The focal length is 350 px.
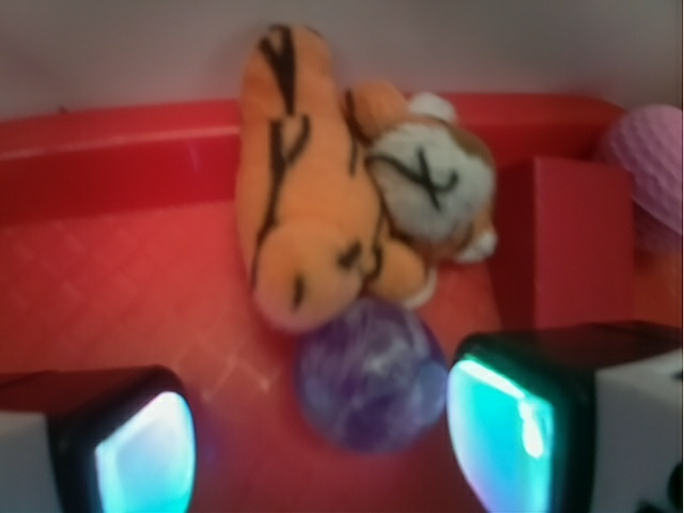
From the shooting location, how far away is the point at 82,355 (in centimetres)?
6.8

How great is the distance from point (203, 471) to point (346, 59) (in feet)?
0.298

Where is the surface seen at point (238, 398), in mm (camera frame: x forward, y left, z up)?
(70, 17, -27)

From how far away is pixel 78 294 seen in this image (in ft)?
0.235

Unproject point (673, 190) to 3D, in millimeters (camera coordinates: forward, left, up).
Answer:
(76, -84, 17)

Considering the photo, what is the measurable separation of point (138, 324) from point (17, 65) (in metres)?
0.057

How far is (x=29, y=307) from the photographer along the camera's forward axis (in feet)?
0.226

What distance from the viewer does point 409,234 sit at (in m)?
0.064

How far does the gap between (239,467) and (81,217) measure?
0.064 meters

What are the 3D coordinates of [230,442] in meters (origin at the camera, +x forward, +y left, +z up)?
(0.067, 0.018, -0.035)

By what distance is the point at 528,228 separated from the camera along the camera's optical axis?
7.7 cm

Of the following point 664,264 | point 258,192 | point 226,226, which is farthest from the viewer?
point 664,264

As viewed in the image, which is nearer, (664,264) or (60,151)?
(60,151)

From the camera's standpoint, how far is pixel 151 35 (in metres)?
0.064

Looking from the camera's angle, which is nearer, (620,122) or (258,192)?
(258,192)

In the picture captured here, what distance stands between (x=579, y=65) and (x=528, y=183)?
1.87 inches

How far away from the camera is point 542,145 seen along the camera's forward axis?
9.8 cm

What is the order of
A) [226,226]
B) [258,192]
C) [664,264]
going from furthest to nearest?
1. [664,264]
2. [226,226]
3. [258,192]

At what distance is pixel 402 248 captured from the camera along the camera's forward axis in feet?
0.213

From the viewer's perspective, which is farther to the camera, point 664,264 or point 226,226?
point 664,264

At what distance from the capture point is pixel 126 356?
0.069m

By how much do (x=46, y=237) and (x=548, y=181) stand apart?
11.2cm

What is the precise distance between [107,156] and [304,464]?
7.4cm
